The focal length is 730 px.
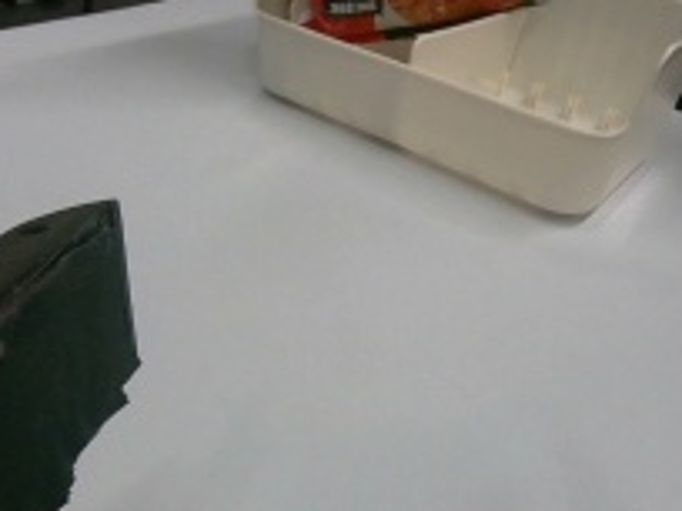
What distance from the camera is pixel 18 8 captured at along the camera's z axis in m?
2.26

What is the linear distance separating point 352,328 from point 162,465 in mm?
85

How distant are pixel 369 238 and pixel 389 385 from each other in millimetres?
87

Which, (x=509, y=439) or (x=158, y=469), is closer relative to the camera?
(x=158, y=469)

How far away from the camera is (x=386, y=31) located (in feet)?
1.25

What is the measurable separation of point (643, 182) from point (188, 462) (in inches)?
11.67

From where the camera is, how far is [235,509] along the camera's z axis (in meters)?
0.20

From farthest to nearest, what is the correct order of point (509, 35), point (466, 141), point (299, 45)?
point (509, 35)
point (299, 45)
point (466, 141)

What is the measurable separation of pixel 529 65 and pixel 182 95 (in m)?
0.21

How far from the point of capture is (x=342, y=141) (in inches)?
15.36

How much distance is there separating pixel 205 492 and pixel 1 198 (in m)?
0.17

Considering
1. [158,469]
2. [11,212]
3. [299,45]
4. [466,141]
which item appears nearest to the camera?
[158,469]

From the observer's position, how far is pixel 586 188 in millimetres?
333

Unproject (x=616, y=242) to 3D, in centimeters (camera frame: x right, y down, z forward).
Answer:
(13.3, -0.6, 34.0)

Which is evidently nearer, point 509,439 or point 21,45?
point 509,439

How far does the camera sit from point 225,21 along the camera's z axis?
52.8 centimetres

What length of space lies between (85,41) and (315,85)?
0.560 feet

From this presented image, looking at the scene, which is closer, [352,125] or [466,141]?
[466,141]

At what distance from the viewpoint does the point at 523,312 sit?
0.29m

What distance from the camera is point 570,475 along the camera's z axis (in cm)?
22.3

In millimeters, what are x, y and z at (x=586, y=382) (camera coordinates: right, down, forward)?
(89, 46, 258)

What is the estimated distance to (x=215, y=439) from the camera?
0.724ft

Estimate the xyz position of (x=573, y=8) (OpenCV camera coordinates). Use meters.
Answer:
(0.138, -0.147, 0.412)
